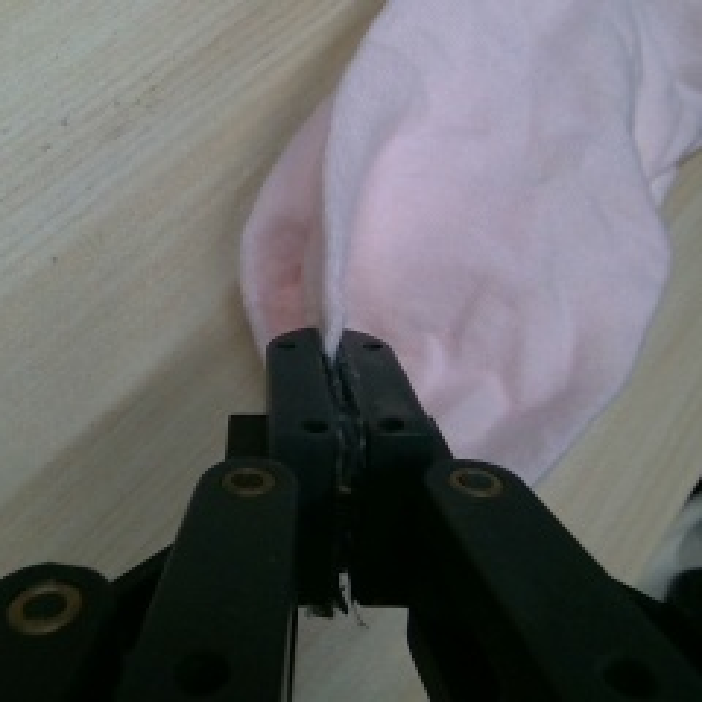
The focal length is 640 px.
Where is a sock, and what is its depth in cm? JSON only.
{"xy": [495, 188], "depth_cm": 11.9}
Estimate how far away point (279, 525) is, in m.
0.064
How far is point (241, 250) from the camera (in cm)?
12.4
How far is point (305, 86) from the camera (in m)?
0.145
